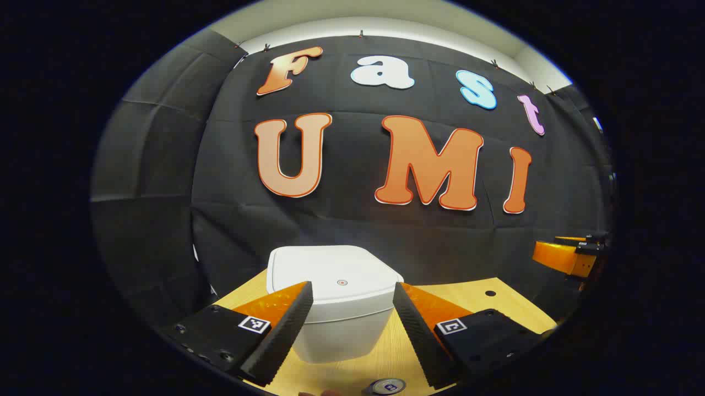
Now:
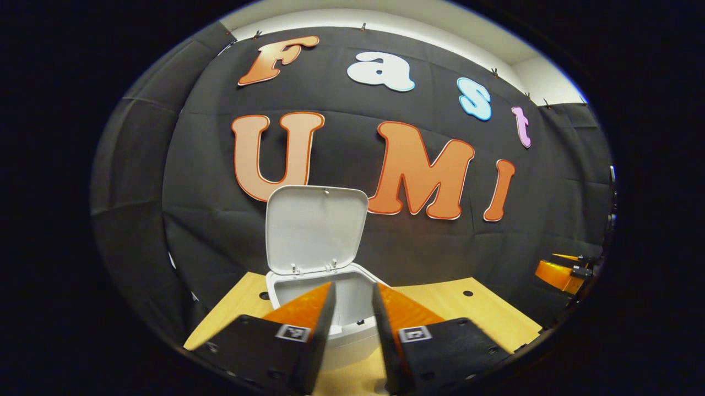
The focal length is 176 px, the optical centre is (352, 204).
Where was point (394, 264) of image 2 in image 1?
[412, 261]
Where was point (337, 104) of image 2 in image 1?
[344, 105]
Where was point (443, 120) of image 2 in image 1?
[446, 111]
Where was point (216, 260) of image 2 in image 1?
[238, 254]
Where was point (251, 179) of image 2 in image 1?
[272, 175]
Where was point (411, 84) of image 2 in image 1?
[411, 82]
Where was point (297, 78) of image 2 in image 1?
[307, 85]
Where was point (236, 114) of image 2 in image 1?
[257, 120]
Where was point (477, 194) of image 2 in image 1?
[492, 184]
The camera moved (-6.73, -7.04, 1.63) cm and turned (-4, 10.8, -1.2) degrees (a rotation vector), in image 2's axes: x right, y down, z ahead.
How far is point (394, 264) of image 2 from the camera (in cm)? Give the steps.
In image 1: (412, 261)
Lens distortion: too large to triangulate
Depth by eye ≈ 62.2 cm
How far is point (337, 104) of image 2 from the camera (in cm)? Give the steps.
In image 1: (344, 105)
Lens distortion: too large to triangulate
Depth by eye ≈ 45.3 cm
